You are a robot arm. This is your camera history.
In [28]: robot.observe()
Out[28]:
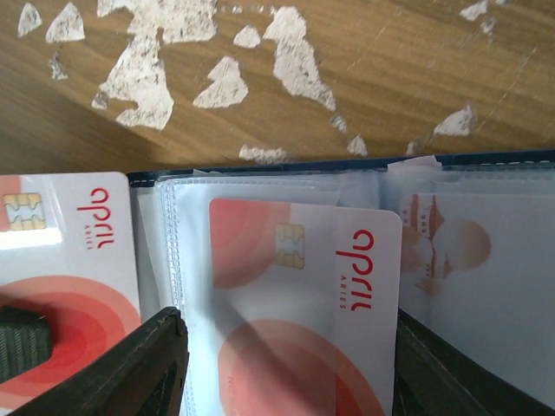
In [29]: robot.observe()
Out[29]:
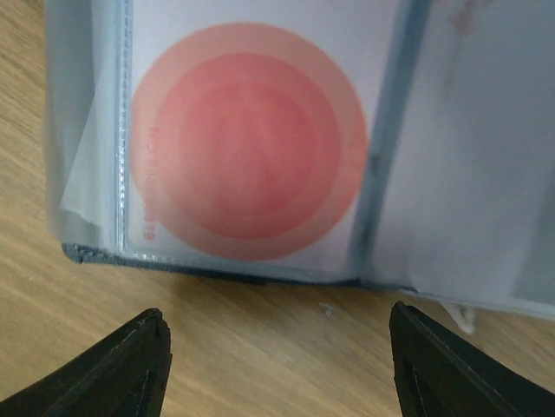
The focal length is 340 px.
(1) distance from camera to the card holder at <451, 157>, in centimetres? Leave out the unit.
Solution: 7.7
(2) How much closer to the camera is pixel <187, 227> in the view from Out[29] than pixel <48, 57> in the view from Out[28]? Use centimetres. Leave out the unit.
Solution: 4.0
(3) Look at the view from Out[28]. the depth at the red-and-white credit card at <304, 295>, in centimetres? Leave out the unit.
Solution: 8.7
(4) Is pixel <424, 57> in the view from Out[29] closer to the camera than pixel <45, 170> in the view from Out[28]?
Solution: Yes.
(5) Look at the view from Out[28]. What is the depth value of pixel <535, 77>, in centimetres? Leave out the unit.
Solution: 7.9
